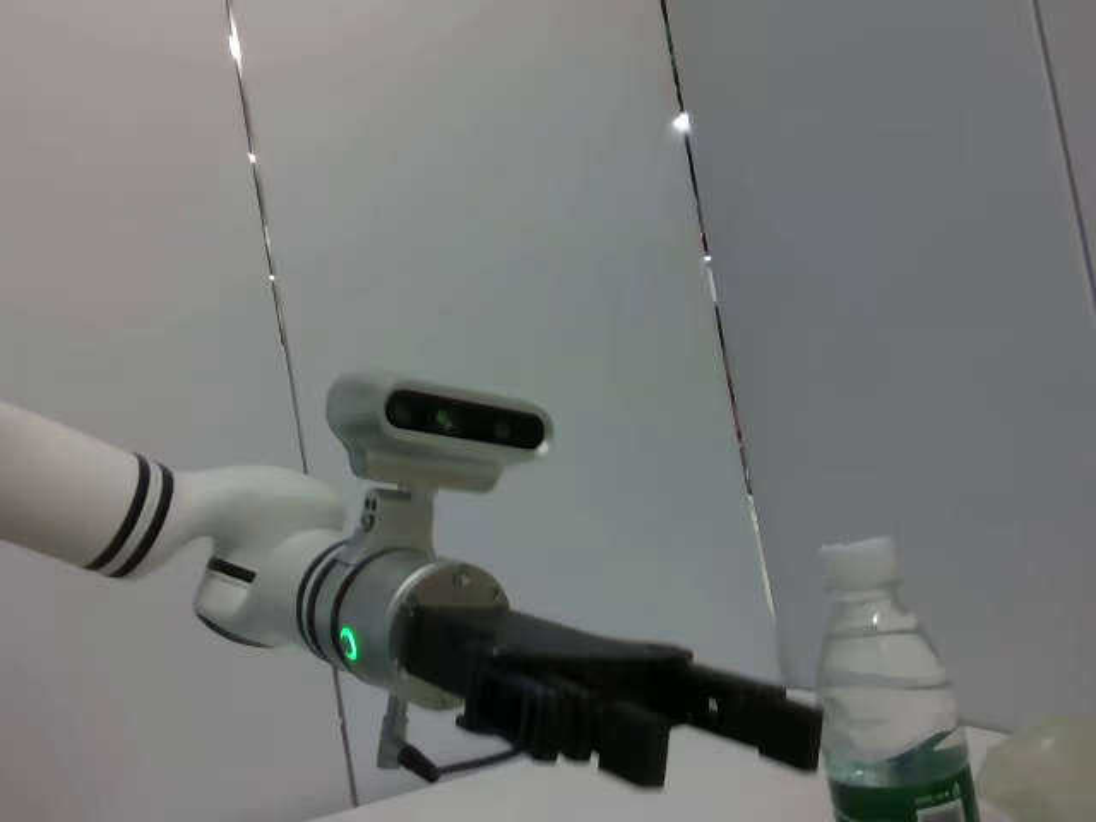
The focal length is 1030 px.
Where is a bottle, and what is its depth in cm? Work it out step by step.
Position in the image: (882, 702)
Edge pixels: (818, 696), (948, 675)
Apparent span = √((948 - 818)² + (696 - 675)²) = 132 px
Physical span ≈ 5.5 cm
Depth = focal length · physical span / apparent span = 1030 · 5.5 / 132 = 42.9 cm
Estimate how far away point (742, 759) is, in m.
0.774
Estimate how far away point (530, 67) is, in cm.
95.0
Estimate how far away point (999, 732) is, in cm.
74.0
